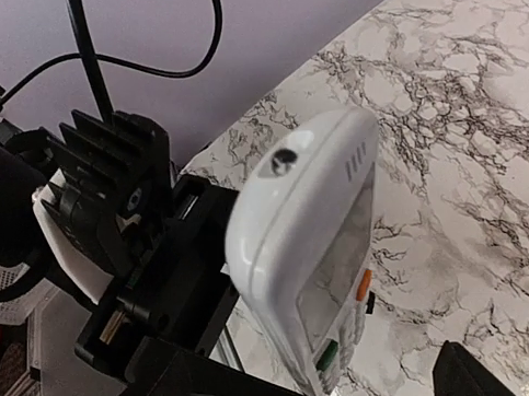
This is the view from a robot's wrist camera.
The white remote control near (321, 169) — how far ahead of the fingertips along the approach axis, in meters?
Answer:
about 0.007 m
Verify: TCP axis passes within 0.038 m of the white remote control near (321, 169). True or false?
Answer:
false
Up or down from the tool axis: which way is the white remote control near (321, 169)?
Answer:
up
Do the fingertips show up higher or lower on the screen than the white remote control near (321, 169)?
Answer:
lower
